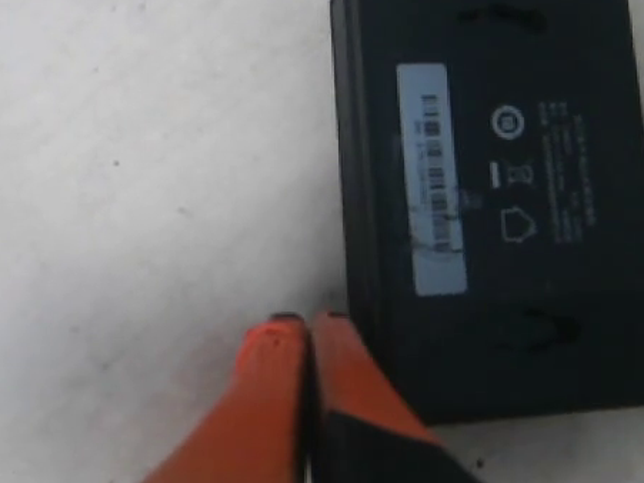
Tell me the distance from the viewpoint to the spot at (409, 15). Answer in inches. Reply in plain English.

The spot at (409, 15) has a depth from the camera of 4.8 inches.

Tell me the distance from the viewpoint to the spot at (107, 380). Answer in inches. Reply in plain English.

The spot at (107, 380) has a depth from the camera of 5.2 inches.

Tell me the distance from the viewpoint to the spot at (599, 285). Answer in inches. Reply in plain English.

The spot at (599, 285) has a depth from the camera of 4.9 inches.

Tell me the distance from the viewpoint to the spot at (297, 442). Answer in inches. Reply in plain English.

The spot at (297, 442) has a depth from the camera of 3.5 inches.

Tell me the distance from the viewpoint to the spot at (380, 325). Answer in inches. Reply in plain English.

The spot at (380, 325) has a depth from the camera of 4.7 inches.

Tell me the distance from the viewpoint to the spot at (506, 12). Answer in inches. Reply in plain English.

The spot at (506, 12) has a depth from the camera of 4.9 inches.

Range to the spot at (484, 157) (inches)? Reply in plain English.

Seen from the camera, the spot at (484, 157) lies at a depth of 4.8 inches.

If you stretched a string from the spot at (409, 15) straight to the spot at (484, 157), how long would it be (inches)? Reply in plain English.

The distance from the spot at (409, 15) to the spot at (484, 157) is 1.1 inches.

